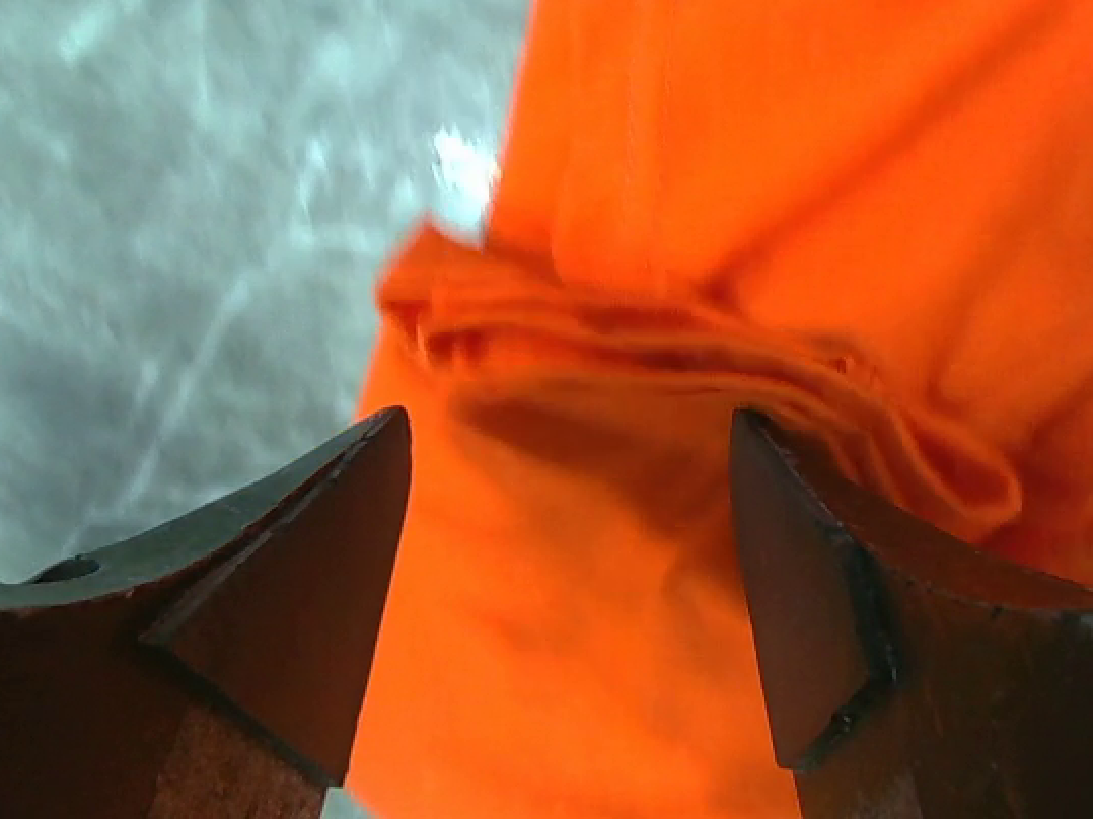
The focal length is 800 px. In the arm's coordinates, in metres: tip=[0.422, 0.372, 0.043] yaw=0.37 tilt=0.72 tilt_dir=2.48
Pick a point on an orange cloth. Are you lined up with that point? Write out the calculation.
Orange cloth: pixel (864, 165)
Going straight down, the gripper lands at: (565, 427)
Error right in the image ≈ 0.049 m
Error up in the image ≈ 0.050 m
Image right, in the arm's axes = (cos(yaw), sin(yaw)) = (cos(0.37), sin(0.37)) = (0.932, 0.362)
Image up, in the arm's axes = (-sin(yaw), cos(yaw)) = (-0.362, 0.932)
Move = error right * image right + error up * image up = 0.049 * (0.932, 0.362) + 0.050 * (-0.362, 0.932) = (0.028, 0.064) m
Target = tip + move = (0.422, 0.372) + (0.028, 0.064) = (0.450, 0.436) m
Length of the move = sqrt(0.028^2 + 0.064^2) = 0.070 m
Lined up (within 0.02 m)? 0.070 >= 0.02, so no
